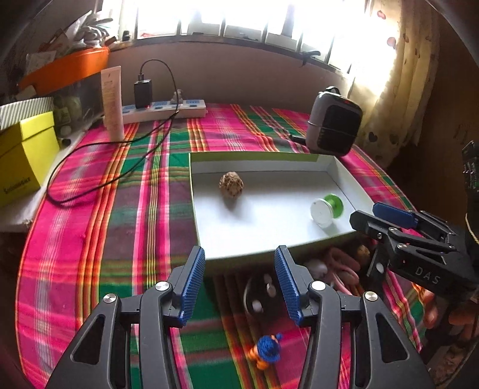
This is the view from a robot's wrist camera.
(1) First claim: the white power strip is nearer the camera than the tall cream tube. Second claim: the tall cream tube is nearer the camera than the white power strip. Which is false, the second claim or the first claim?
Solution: The first claim
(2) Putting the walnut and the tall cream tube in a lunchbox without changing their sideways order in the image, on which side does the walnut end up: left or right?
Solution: Right
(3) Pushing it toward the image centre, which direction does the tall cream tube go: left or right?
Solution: Right
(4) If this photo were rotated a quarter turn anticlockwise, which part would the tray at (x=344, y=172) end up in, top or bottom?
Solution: Top
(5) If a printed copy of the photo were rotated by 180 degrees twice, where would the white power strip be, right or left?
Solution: Left
